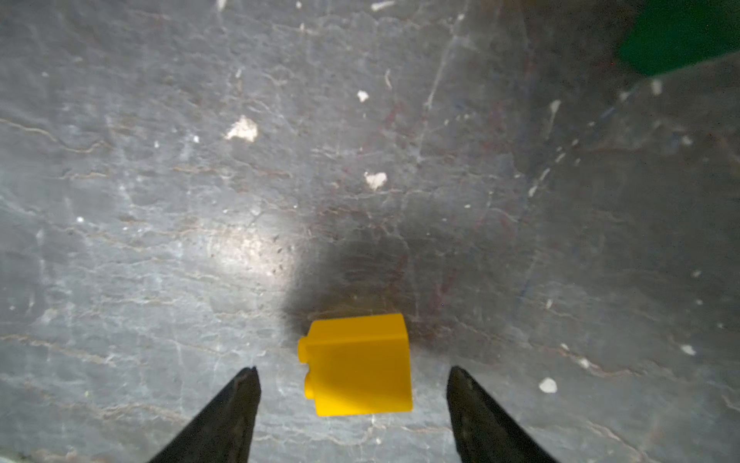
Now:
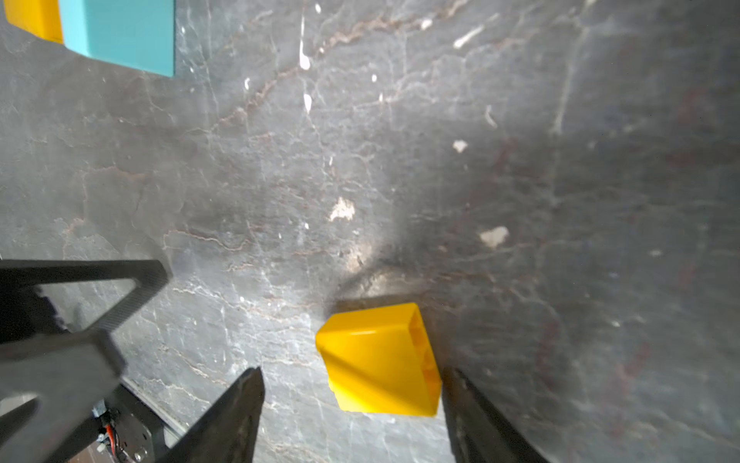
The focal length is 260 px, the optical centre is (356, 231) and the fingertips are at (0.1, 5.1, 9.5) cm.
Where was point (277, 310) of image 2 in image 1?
[136, 237]
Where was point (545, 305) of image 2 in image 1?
[402, 240]
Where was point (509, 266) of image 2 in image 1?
[383, 206]
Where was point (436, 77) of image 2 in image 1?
[353, 28]
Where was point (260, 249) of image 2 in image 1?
[123, 156]
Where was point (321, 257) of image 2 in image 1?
[208, 178]
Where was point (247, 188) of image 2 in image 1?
[116, 74]
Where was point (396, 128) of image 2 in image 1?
[311, 61]
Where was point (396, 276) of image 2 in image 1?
[289, 206]
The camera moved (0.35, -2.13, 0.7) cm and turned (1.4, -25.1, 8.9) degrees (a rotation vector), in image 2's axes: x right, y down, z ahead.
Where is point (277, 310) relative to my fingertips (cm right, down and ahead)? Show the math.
Match in image 1: (136, 237)
Lens distortion: small, but non-square pixels can throw off triangulation
Depth by eye ~ 12.8 cm
Right of the camera ~ -3.9 cm
Down from the camera ~ 3.6 cm
Offset = (right, down, depth) - fingertips = (-3.9, 3.6, 12.8) - (0.1, 5.1, 9.5) = (-4.0, -1.5, 3.3) cm
Between the fingers? no
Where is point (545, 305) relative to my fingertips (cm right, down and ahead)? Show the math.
Match in image 1: (402, 240)
Lens distortion: small
Without the rotation = (402, 240) rotated by (-1.4, 25.1, -8.9) degrees = (540, 230)
Shift in y = 230 - 305 = -75 px
Pixels from centre = 230 - 231 = -1 px
Depth = (focal length * move down - pixels from centre * move ahead) / shift = (260 * (-2.13) - (-1) * 0.7) / (-75) = (-553.8 - (-0.7)) / (-75) = -553.1 / (-75) = 7.4 cm
Right of the camera = (x - centre x) * depth / focal length = (545 - 356) * 7.4 / 260 = 5.4 cm
Down from the camera = (y - centre y) * depth / focal length = (305 - 231) * 7.4 / 260 = 2.1 cm
Offset = (right, down, depth) - fingertips = (5.4, 2.1, 7.4) - (0.1, 5.1, 9.5) = (5.3, -3.0, -2.1) cm
Between the fingers? no
